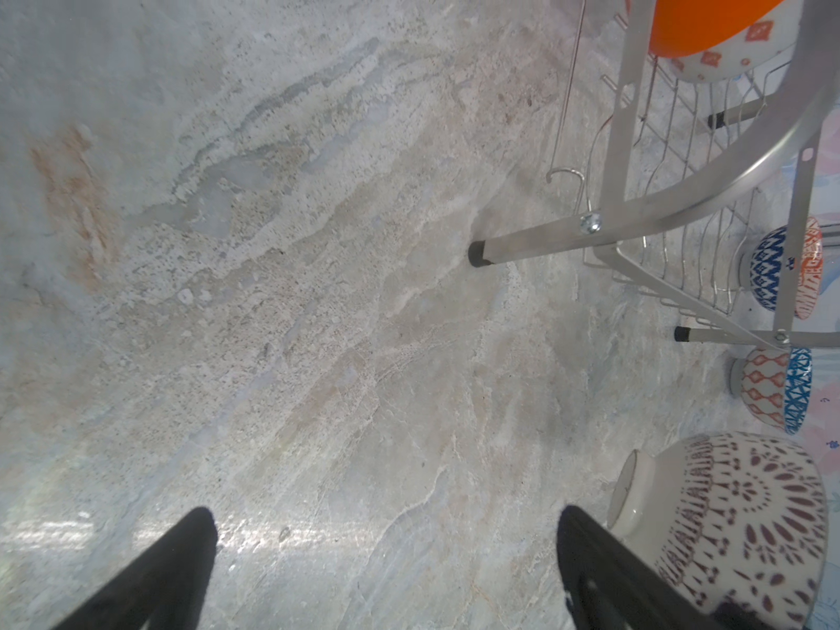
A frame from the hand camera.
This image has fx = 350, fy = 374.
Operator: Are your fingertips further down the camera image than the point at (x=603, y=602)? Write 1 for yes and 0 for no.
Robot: 0
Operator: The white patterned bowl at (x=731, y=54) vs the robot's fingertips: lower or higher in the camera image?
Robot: higher
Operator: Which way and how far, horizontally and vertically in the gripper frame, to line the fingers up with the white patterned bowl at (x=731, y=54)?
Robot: right: 19.6 centimetres, up: 12.5 centimetres
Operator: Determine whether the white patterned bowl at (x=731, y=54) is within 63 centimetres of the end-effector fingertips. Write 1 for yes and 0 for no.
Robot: 1
